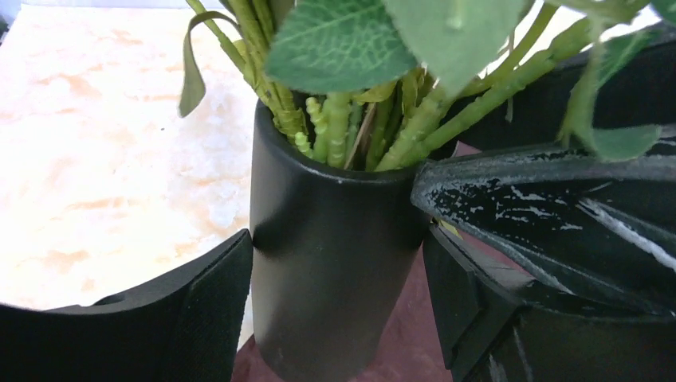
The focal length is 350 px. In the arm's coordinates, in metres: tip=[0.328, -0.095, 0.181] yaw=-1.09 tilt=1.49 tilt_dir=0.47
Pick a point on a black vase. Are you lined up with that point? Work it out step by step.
Black vase: pixel (339, 227)
Spot straight below the gripper: (343, 235)
Gap right in the image ≈ -0.007 m
Gap up in the image ≈ -0.019 m (measured in the arm's xy plane; from this camera angle, the point appears above the landing spot)
Image right, in the arm's axes = (cos(yaw), sin(yaw)) = (cos(-1.09), sin(-1.09)) = (0.462, -0.887)
Image up, in the arm's axes = (-sin(yaw), cos(yaw)) = (0.887, 0.462)
Move = gap right × image right + gap up × image up = -0.007 × (0.462, -0.887) + (-0.019) × (0.887, 0.462) = (-0.020, -0.003) m
New position = tip + move = (0.328, -0.095) + (-0.020, -0.003) = (0.308, -0.098) m
Length of the move = √((-0.020)² + (-0.003)²) = 0.02022 m
Lined up (within 0.02 m)? 0.02022 ≥ 0.02, so no
